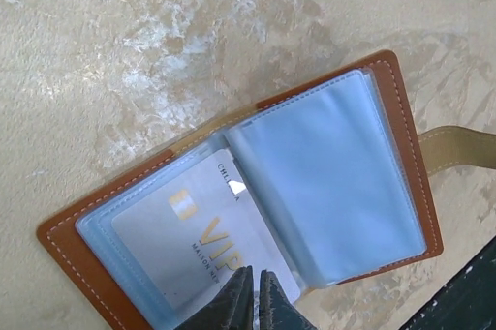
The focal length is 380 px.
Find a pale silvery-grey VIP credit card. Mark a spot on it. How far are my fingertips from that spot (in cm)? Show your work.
Where the fingertips would meet: pixel (255, 277), depth ≈ 14.8 cm
Pale silvery-grey VIP credit card: pixel (171, 240), depth ≈ 14.9 cm
Forward = object depth - fingertip depth = 14.9 - 14.8 = 0.1 cm
Right of the fingertips ≈ -3.3 cm
Down from the fingertips ≈ -1.4 cm
Total distance = sqrt(forward^2 + right^2 + down^2) = sqrt(0.1^2 + (-3.3)^2 + (-1.4)^2) = 3.6 cm
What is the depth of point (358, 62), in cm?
14.3
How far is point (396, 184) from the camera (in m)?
0.164
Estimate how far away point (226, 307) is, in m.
0.102
